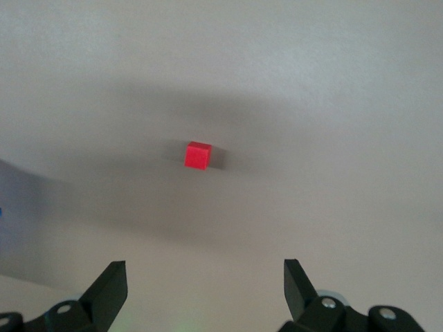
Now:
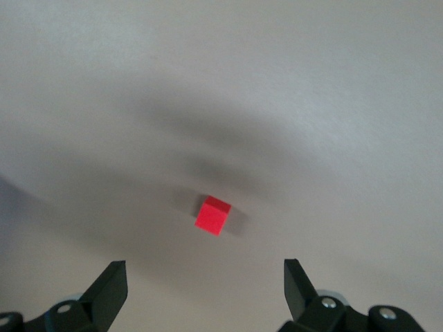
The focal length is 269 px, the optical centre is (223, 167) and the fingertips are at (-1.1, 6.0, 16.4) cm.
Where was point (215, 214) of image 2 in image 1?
[199, 152]
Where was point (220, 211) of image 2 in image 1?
[202, 149]
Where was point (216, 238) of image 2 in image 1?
[203, 173]
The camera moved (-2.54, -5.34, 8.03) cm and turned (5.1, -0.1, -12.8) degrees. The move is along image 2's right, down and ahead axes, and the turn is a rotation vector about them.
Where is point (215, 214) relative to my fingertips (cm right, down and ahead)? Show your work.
Match in image 1: (199, 152)
Lens distortion: small
Corrected for the turn = (199, 152) rotated by (-5.1, 0.1, 12.8) degrees = (201, 171)
Parallax in y = 171 - 214 = -43 px
Pixels from centre = 171 - 167 = 4 px
Depth = (focal length * move down - pixels from centre * move ahead) / parallax = (269 * (-5.34) - 4 * 8.03) / (-43) = (-1436.46 - 32.12) / (-43) = -1468.58 / (-43) = 34.2 cm
Right of the camera = (x - centre x) * depth / focal length = (215 - 223) * 34.2 / 269 = -1.0 cm
Down from the camera = (y - centre y) * depth / focal length = (214 - 167) * 34.2 / 269 = 6.0 cm
From the fingertips = (right, down, depth) - fingertips = (-1.0, 6.0, 34.2) - (-1.1, 6.0, 16.4) = (0.1, 0.0, 17.8) cm
Between the fingers? no
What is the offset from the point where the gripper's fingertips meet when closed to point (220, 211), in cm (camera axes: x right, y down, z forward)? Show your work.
Match in image 1: (202, 149)
Lens distortion: small
Corrected for the turn = (202, 149) rotated by (-5.1, 0.1, 12.8) degrees = (204, 169)
Parallax in y = 169 - 211 = -42 px
Pixels from centre = 169 - 167 = 2 px
Depth = (focal length * move down - pixels from centre * move ahead) / parallax = (269 * (-5.34) - 2 * 8.03) / (-42) = (-1436.46 - 16.06) / (-42) = -1452.52 / (-42) = 34.6 cm
Right of the camera = (x - centre x) * depth / focal length = (220 - 223) * 34.6 / 269 = -0.4 cm
Down from the camera = (y - centre y) * depth / focal length = (211 - 167) * 34.6 / 269 = 5.7 cm
From the fingertips = (right, down, depth) - fingertips = (-0.4, 5.7, 34.6) - (-1.1, 6.0, 16.4) = (0.7, -0.3, 18.2) cm
Between the fingers? no
